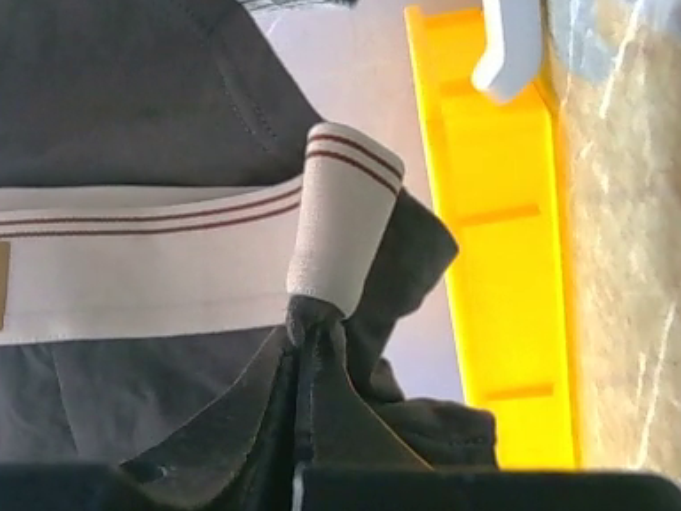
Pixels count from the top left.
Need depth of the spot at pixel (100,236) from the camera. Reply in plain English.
Measured from the camera, the spot at pixel (100,236) is 7.3 inches away.
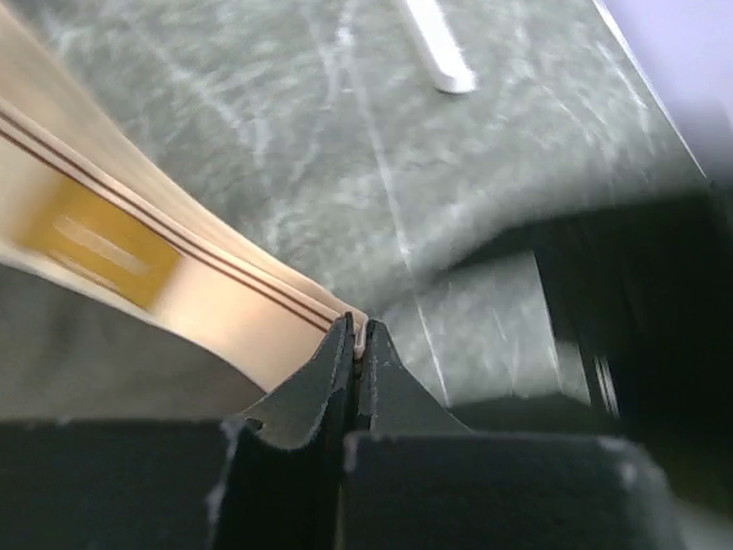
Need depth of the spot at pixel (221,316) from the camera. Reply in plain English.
Measured from the camera, the spot at pixel (221,316) is 7.2 inches away.
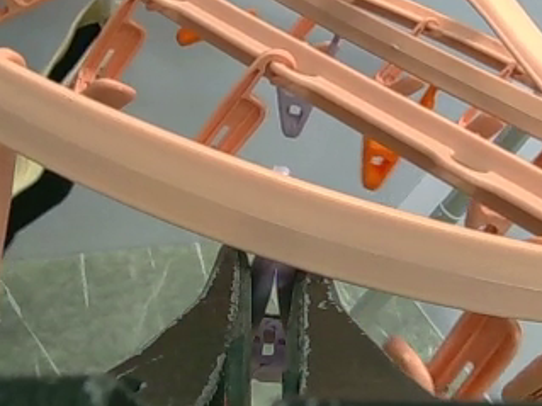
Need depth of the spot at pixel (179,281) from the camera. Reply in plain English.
Measured from the camera, the spot at pixel (179,281) is 28.5 inches away.
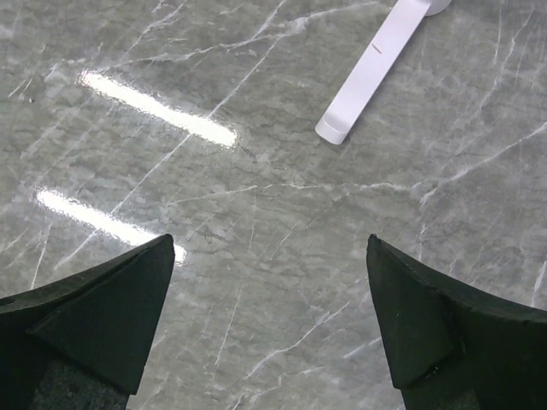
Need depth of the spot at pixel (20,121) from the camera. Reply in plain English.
Measured from the camera, the spot at pixel (20,121) is 13.4 inches away.
